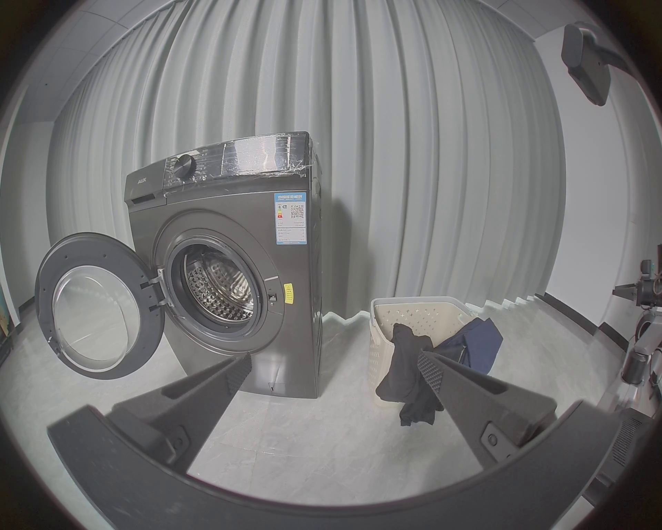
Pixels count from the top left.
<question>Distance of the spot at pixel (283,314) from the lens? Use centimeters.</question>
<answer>44.7 centimeters from the camera.</answer>
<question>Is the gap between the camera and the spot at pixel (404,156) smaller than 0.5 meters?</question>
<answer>No.</answer>
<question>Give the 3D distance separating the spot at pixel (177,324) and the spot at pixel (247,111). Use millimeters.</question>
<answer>The distance is about 1032 millimeters.</answer>
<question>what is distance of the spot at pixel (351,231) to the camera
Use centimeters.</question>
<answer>The spot at pixel (351,231) sits about 89.1 centimeters away.</answer>
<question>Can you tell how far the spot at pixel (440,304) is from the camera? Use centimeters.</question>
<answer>It's 65.9 centimeters away.</answer>
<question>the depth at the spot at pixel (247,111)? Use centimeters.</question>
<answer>The depth is 70.1 centimeters.</answer>
